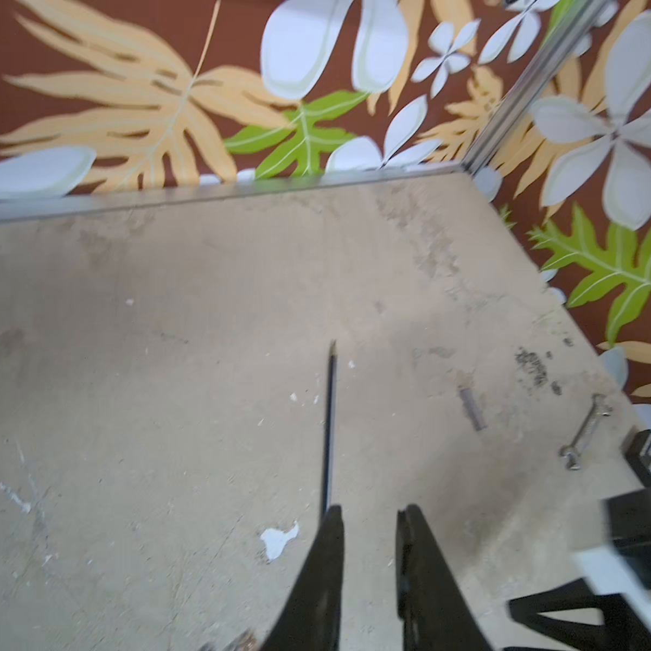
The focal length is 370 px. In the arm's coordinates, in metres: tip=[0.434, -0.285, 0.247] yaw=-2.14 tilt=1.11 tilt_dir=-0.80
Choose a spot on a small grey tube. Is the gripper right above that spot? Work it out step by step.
Small grey tube: at (470, 405)
Going straight down, the gripper lands at: (243, 562)
Offset right in the image ≈ 0.231 m
Offset up in the image ≈ 0.153 m
Image right, in the arm's axes = (cos(yaw), sin(yaw)) = (cos(-2.14), sin(-2.14)) = (-0.539, -0.842)
Image up, in the arm's axes = (-sin(yaw), cos(yaw)) = (0.842, -0.539)
Move = offset right * image right + offset up * image up = 0.231 * (-0.539, -0.842) + 0.153 * (0.842, -0.539) = (0.004, -0.277) m
New position = tip + move = (0.434, -0.285) + (0.004, -0.277) = (0.438, -0.562) m
Length of the move = sqrt(0.004^2 + (-0.277)^2) = 0.277 m
Lined up (within 0.02 m)? 0.277 >= 0.02, so no
